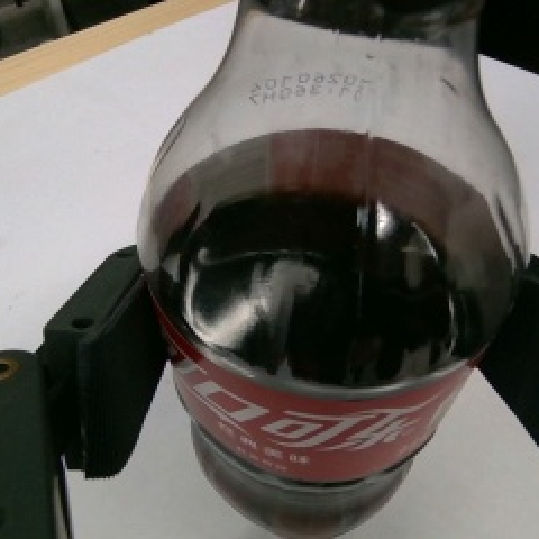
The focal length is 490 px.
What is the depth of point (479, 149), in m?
0.073
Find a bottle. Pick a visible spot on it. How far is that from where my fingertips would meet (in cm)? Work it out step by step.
Where the fingertips would meet: pixel (324, 302), depth ≈ 11.4 cm
Bottle: pixel (333, 243), depth ≈ 7.0 cm
Forward = object depth - fingertip depth = 7.0 - 11.4 = -4.4 cm
Right of the fingertips ≈ -0.2 cm
Down from the fingertips ≈ -1.1 cm
Total distance = sqrt(forward^2 + right^2 + down^2) = sqrt((-4.4)^2 + (-0.2)^2 + (-1.1)^2) = 4.5 cm
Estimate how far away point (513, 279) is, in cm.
8.1
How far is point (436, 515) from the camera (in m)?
0.191
